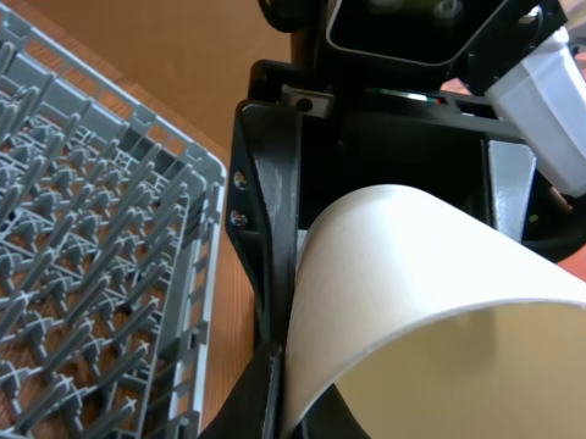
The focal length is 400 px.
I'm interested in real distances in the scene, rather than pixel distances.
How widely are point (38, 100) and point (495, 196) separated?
57.8cm

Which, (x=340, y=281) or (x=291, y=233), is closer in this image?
(x=340, y=281)

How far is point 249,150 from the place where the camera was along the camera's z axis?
123 millimetres

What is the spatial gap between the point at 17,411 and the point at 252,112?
340mm

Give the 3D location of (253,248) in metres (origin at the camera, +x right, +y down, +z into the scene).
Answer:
(-0.012, 0.008, 0.116)

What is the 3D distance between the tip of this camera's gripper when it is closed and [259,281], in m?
0.025

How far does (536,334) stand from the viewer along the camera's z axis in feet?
0.343

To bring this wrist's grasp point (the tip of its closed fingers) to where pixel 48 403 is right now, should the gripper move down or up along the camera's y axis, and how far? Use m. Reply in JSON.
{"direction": "down", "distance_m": 0.110}

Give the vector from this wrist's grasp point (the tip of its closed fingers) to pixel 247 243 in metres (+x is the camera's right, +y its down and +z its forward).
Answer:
(-0.011, -0.027, 0.023)

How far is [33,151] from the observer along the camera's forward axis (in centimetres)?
48.0

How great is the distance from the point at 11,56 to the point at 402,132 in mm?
584

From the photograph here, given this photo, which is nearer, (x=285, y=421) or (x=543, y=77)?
(x=285, y=421)

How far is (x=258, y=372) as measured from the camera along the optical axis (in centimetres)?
7.5

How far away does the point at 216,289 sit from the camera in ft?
1.949

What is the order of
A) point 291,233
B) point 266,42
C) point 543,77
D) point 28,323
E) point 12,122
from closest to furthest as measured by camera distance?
point 291,233
point 543,77
point 28,323
point 12,122
point 266,42

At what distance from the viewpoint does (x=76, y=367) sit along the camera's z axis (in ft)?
1.226

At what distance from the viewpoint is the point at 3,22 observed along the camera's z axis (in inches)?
19.54

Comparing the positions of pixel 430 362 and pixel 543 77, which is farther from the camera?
pixel 543 77

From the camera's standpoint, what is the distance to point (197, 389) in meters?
0.347

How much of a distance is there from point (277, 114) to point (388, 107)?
0.134 feet

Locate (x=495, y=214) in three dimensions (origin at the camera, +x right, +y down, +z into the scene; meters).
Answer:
(0.073, -0.002, 0.144)

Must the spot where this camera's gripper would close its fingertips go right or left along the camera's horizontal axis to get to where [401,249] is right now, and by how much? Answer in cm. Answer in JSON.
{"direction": "right", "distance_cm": 2.6}

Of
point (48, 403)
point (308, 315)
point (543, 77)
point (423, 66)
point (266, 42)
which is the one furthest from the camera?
point (266, 42)

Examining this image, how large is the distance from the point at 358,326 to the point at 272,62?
0.358 ft

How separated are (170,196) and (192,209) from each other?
37 millimetres

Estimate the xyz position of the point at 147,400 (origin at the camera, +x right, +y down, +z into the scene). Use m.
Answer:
(-0.147, 0.183, 0.394)

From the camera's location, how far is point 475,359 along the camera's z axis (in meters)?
0.118
